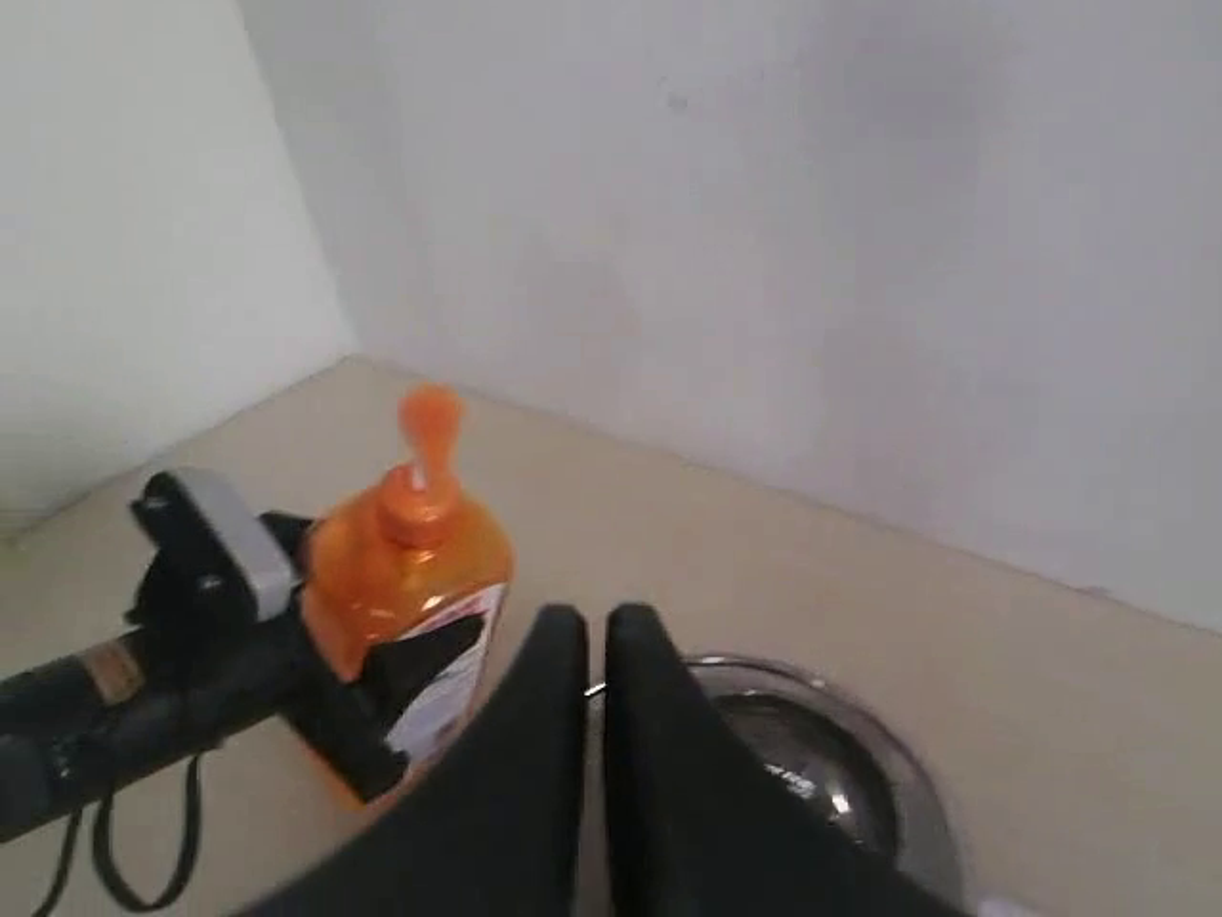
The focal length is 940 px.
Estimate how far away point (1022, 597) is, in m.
0.632
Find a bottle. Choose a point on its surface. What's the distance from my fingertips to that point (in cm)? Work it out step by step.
Where the fingertips would meet: at (604, 667), depth ~ 12.0 cm
Bottle: at (409, 562), depth ~ 38.9 cm
Ahead = object depth - fingertip depth = 38.9 - 12.0 = 26.9 cm
Right of the fingertips ~ -8.2 cm
Down from the fingertips ~ 2.8 cm
Distance = sqrt(ahead**2 + right**2 + down**2) = sqrt(26.9**2 + (-8.2)**2 + 2.8**2) = 28.3 cm
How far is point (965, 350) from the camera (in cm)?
57.9
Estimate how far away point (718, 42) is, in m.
0.570
